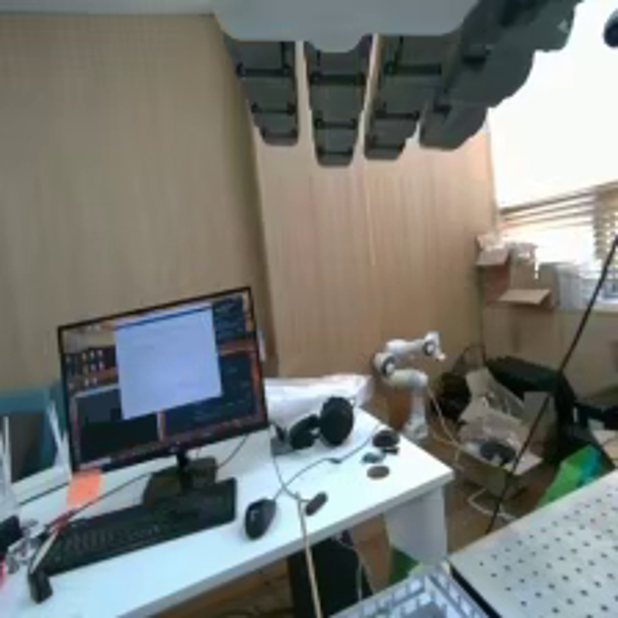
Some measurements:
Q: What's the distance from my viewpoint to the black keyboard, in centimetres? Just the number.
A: 86.1
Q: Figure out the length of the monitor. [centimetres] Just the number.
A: 51.9
